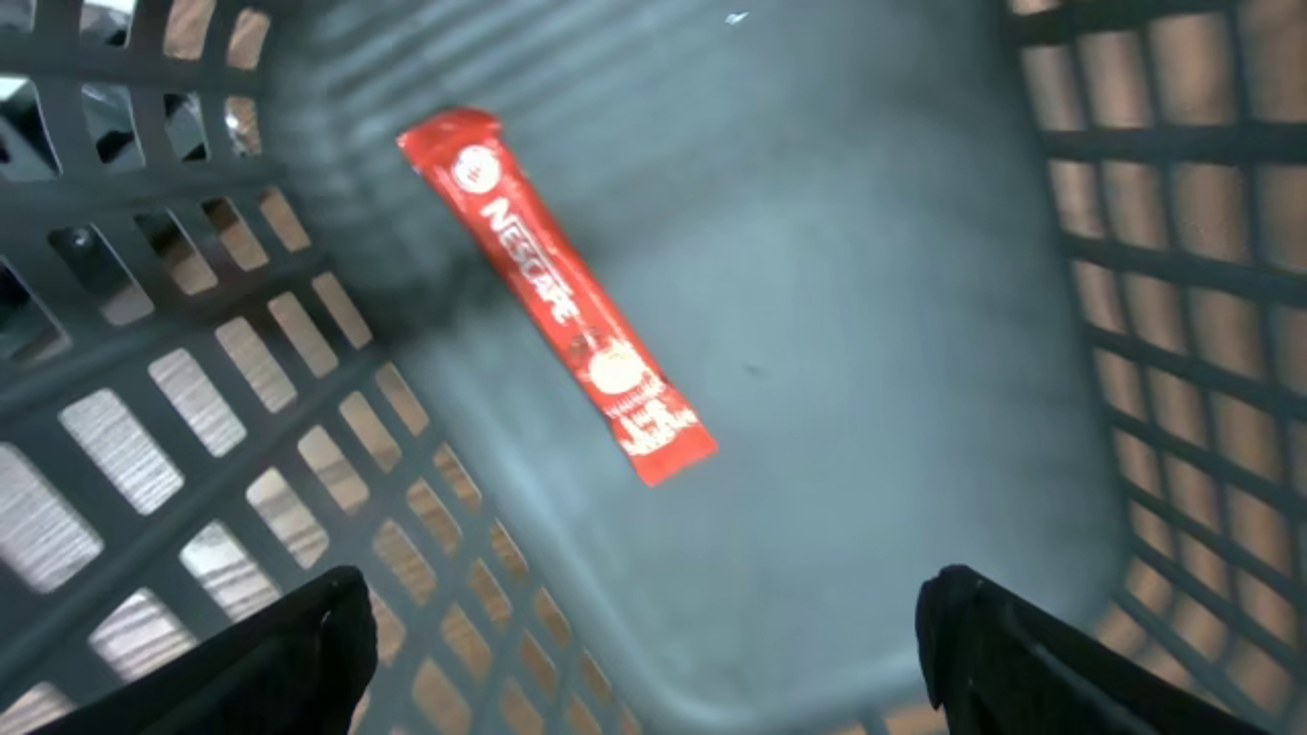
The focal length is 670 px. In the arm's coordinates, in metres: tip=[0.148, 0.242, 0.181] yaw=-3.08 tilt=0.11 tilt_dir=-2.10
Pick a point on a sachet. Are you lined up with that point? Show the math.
Sachet: at (556, 292)
Spot straight below the gripper: (627, 306)
Offset right in the picture ~ -0.026 m
Offset up in the picture ~ 0.006 m
Picture right, in the arm's axes = (cos(yaw), sin(yaw)) = (cos(-3.08), sin(-3.08)) = (-0.998, -0.062)
Picture up, in the arm's axes = (-sin(yaw), cos(yaw)) = (0.062, -0.998)
Move = offset right * picture right + offset up * picture up = -0.026 * (-0.998, -0.062) + 0.006 * (0.062, -0.998) = (0.026, -0.004) m
Goal = tip + move = (0.148, 0.242) + (0.026, -0.004) = (0.174, 0.238) m
Distance to move = sqrt(0.026**2 + (-0.004)**2) = 0.026 m
Lined up (within 0.02 m)? 0.026 >= 0.02, so no
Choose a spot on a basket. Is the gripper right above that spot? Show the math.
Basket: at (166, 409)
Spot straight below the gripper: (627, 306)
Offset right in the picture ~ -0.104 m
Offset up in the picture ~ 0.004 m
Picture right, in the arm's axes = (cos(yaw), sin(yaw)) = (cos(-3.08), sin(-3.08)) = (-0.998, -0.062)
Picture up, in the arm's axes = (-sin(yaw), cos(yaw)) = (0.062, -0.998)
Move = offset right * picture right + offset up * picture up = -0.104 * (-0.998, -0.062) + 0.004 * (0.062, -0.998) = (0.104, 0.002) m
Goal = tip + move = (0.148, 0.242) + (0.104, 0.002) = (0.252, 0.244) m
Distance to move = sqrt(0.104**2 + 0.002**2) = 0.104 m
Lined up (within 0.02 m)? 0.104 >= 0.02, so no
